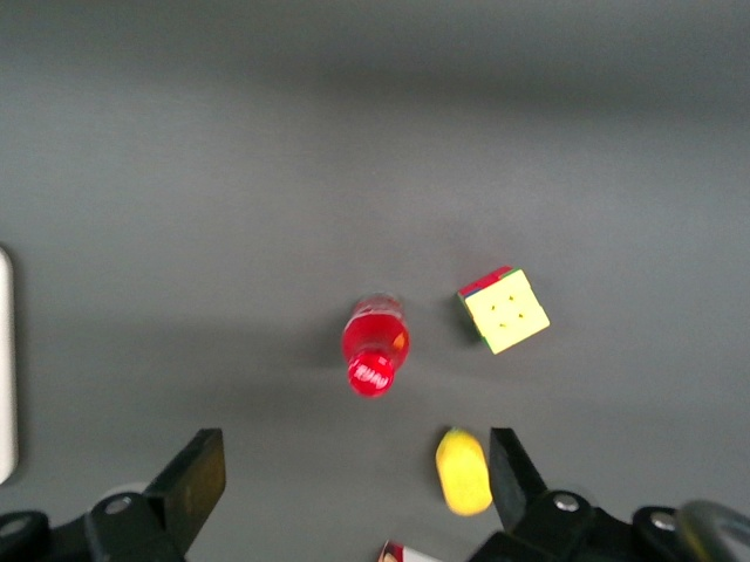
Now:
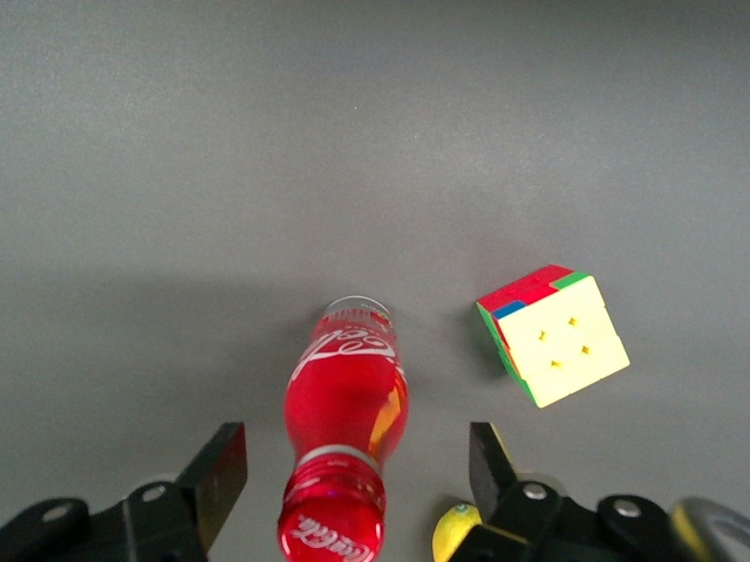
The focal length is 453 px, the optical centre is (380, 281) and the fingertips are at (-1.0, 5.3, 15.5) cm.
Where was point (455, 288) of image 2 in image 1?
[442, 284]
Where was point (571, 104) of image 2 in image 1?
[510, 162]
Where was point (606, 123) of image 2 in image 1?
[534, 173]
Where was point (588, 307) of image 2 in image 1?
[520, 289]
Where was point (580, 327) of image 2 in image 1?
[516, 301]
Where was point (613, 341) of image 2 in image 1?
[538, 309]
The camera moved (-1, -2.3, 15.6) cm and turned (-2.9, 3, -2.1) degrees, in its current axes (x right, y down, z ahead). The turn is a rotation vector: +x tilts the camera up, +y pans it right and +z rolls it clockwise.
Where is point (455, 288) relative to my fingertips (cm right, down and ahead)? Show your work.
Match in image 1: (442, 284)
Lens distortion: small
Corrected for the turn = (442, 284) rotated by (2.9, -3, 2.1) degrees = (418, 263)
Parallax in x = 418 − 455 = -37 px
Pixels from centre = 418 − 380 = 38 px
Depth = (focal length × move right − pixels from centre × move ahead) ÷ parallax = (453 × (-1) − 38 × 15.6) ÷ (-37) = (-453 − 592.8) ÷ (-37) = -1045.8 ÷ (-37) = 28.3 cm
Right of the camera = (x − centre x) × depth ÷ focal length = (455 − 380) × 28.3 ÷ 453 = 4.7 cm
Down from the camera = (y − centre y) × depth ÷ focal length = (288 − 281) × 28.3 ÷ 453 = 0.4 cm
Offset = (right, down, depth) − fingertips = (4.7, 0.4, 28.3) − (-1.0, 5.3, 15.5) = (5.7, -4.9, 12.8) cm
Would the fingertips close on that exact spot? no
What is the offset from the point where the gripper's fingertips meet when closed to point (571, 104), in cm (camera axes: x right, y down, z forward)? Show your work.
Match in image 1: (510, 162)
Lens distortion: small
Corrected for the turn = (510, 162) rotated by (2.9, -3, 2.1) degrees = (491, 143)
Parallax in x = 491 − 571 = -80 px
Pixels from centre = 491 − 380 = 111 px
Depth = (focal length × move right − pixels from centre × move ahead) ÷ parallax = (453 × (-1) − 111 × 15.6) ÷ (-80) = (-453 − 1731.6) ÷ (-80) = -2184.6 ÷ (-80) = 27.3 cm
Right of the camera ≈ 11.6 cm
Down from the camera ≈ -10.8 cm
Offset = (right, down, depth) − fingertips = (11.6, -10.8, 27.3) − (-1.0, 5.3, 15.5) = (12.6, -16.1, 11.8) cm
Would the fingertips close on that exact spot? no
